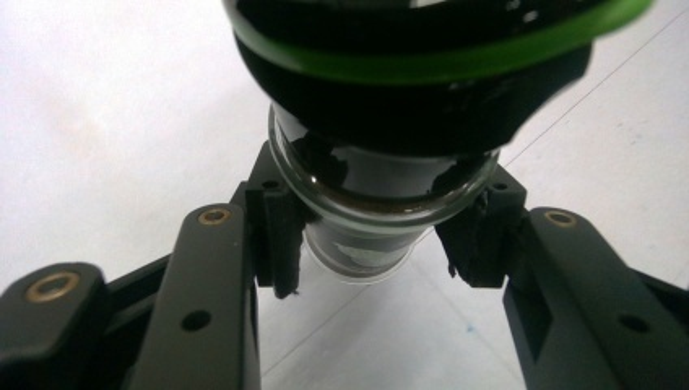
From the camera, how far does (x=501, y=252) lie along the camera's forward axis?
0.288 ft

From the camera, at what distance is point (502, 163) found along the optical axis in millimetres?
187

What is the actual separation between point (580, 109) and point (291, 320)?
0.654 feet

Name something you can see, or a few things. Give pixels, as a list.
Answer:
- green ring (439, 56)
- glass jar (382, 195)

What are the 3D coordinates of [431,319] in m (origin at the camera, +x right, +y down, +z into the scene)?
(0.038, 0.054, 0.154)

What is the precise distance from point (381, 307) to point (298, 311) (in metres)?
0.036

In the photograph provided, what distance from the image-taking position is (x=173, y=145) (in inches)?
7.08

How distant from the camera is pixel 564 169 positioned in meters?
0.188

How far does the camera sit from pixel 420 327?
0.152m

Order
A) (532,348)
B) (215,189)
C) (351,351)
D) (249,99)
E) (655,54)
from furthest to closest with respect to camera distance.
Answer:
(655,54) > (249,99) > (215,189) > (351,351) > (532,348)

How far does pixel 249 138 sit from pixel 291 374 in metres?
0.114

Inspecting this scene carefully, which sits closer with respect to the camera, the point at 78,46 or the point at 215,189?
the point at 215,189

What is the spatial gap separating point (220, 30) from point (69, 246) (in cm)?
14.4

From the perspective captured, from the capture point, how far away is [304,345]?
0.480 feet

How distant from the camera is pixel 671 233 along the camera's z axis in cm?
17.7

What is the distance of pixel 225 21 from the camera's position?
21.6cm

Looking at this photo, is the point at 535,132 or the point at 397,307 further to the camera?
the point at 535,132

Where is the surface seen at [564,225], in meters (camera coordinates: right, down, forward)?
(0.047, 0.006, 0.075)
